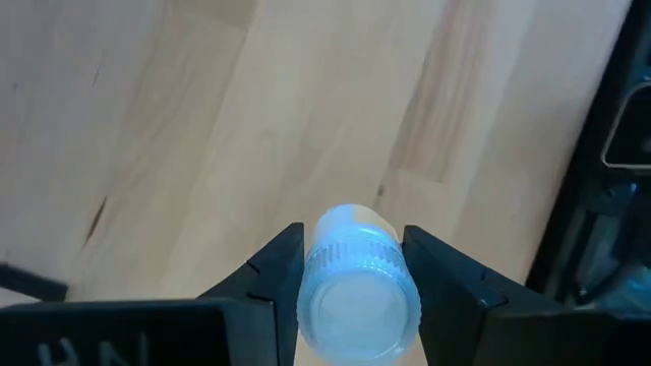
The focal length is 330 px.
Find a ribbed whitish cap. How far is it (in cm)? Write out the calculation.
Location: (358, 308)
Opposite edges: (300, 291), (417, 294)
Size in the image = sqrt((417 - 300)^2 + (294 - 291)^2) = 117 px
Actual size ≈ 2.9 cm
Depth = focal length * actual size / size in the image = 330 * 2.9 / 117 = 8.2 cm
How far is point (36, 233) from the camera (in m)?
0.174
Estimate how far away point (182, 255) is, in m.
0.176
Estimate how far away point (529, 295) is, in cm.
6.1
